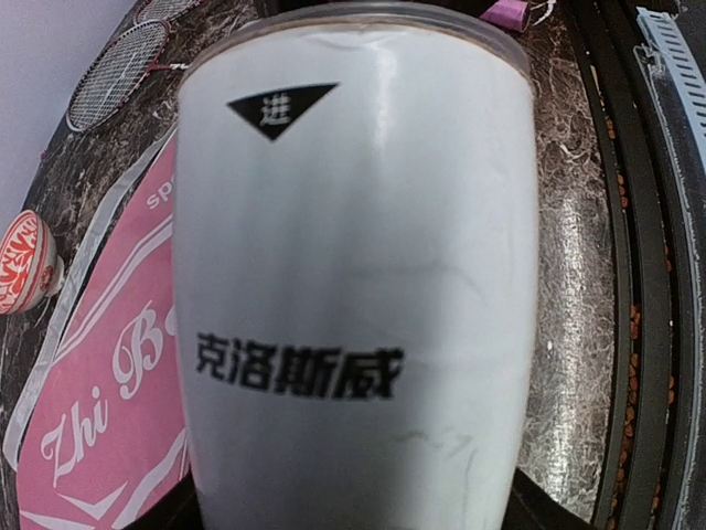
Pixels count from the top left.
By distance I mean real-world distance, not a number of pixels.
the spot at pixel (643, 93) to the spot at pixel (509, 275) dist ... 29 cm
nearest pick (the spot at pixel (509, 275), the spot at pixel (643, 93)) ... the spot at pixel (509, 275)
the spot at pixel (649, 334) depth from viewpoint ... 17 cm
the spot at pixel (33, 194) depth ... 42 cm
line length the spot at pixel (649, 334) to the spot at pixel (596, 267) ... 5 cm
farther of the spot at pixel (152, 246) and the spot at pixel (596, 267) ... the spot at pixel (152, 246)
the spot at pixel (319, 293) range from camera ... 5 cm
